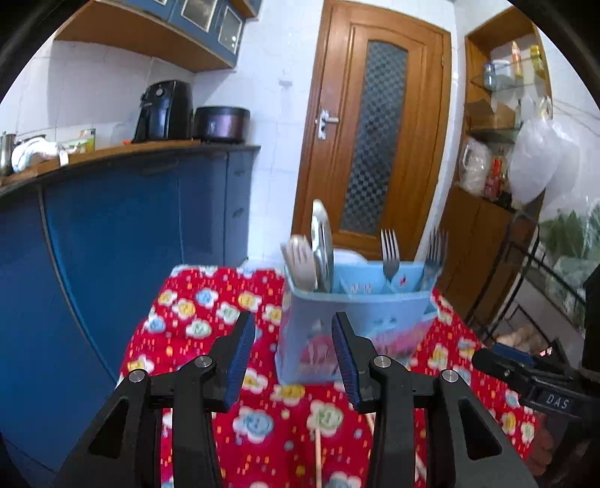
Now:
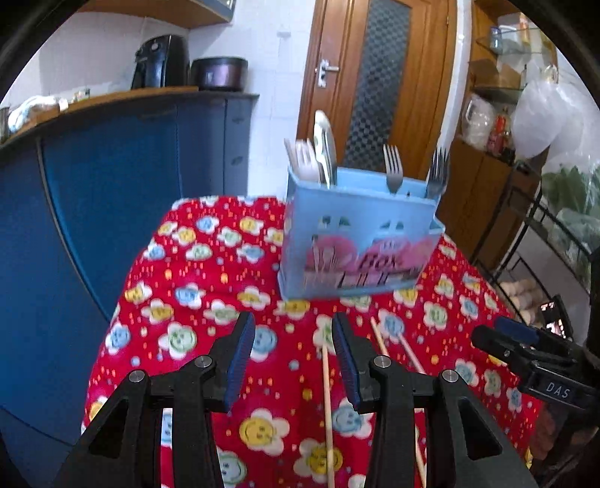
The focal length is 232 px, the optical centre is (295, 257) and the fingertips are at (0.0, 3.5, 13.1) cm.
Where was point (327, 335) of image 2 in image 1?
[320, 419]
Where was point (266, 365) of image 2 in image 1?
[263, 446]
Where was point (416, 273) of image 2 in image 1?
[410, 351]
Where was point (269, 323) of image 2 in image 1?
[266, 408]
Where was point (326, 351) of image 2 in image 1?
[319, 433]
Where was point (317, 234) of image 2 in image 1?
[312, 334]
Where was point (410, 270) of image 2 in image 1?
[404, 351]
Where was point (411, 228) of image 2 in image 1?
[404, 321]
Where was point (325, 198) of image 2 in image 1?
[319, 306]
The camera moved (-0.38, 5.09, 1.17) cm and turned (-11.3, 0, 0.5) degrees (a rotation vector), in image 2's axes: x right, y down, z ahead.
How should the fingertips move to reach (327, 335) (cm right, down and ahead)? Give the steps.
Same point in image 1: (320, 419)
Lens distortion: too large to triangulate
Estimated depth ≈ 21.6 cm
Right of the camera ≈ 3.1 cm
Down from the camera ≈ 7.5 cm
Offset = (right, down, depth) − fingertips = (3.1, 7.5, 21.6) − (0.0, 3.5, 13.1) = (3.1, 4.0, 8.5) cm
Would closing now pinch that exact spot? no
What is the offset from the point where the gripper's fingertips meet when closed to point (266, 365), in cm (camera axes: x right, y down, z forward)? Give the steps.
Same point in image 1: (263, 446)
Lens distortion: too large to triangulate
Estimated depth ≈ 18.9 cm
Right of the camera ≈ -2.6 cm
Down from the camera ≈ 9.5 cm
Offset = (right, down, depth) − fingertips = (-2.6, 9.5, 18.9) − (0.0, 3.5, 13.1) = (-2.6, 6.0, 5.8) cm
Would closing now pinch that exact spot? no
